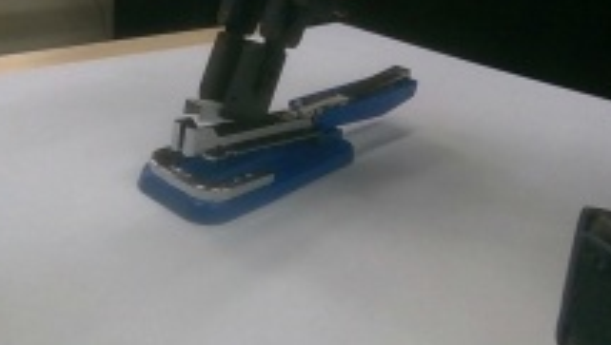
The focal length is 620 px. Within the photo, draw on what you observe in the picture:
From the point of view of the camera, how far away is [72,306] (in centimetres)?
21.4

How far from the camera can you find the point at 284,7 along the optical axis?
0.278 m

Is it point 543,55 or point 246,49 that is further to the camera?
point 543,55

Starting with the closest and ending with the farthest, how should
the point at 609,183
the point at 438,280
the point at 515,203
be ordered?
the point at 438,280, the point at 515,203, the point at 609,183

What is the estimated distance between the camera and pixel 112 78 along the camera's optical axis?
0.442m

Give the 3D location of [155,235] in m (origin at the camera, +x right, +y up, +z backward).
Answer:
(-0.067, -0.028, -0.268)

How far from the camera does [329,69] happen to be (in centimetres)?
55.8

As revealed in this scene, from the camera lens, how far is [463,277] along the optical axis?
0.289 metres

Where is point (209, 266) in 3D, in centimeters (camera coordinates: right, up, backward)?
(-4.1, -4.0, -25.6)

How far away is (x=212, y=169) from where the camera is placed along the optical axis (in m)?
0.300

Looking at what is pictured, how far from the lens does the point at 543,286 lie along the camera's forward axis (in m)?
0.296

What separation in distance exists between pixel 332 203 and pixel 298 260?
62mm

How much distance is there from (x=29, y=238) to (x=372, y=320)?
145 millimetres

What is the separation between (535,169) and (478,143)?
4.2cm

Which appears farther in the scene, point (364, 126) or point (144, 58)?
point (144, 58)

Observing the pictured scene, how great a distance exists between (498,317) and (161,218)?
0.150m

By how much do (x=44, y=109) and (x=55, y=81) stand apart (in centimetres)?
5.6

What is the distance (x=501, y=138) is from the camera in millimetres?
474

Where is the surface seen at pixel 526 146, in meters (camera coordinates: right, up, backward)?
(0.152, 0.017, -0.467)

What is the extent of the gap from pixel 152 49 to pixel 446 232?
0.321 metres

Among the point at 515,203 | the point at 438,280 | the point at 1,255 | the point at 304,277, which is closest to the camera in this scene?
the point at 1,255

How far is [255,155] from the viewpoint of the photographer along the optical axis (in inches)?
12.68

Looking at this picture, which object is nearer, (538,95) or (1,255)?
(1,255)
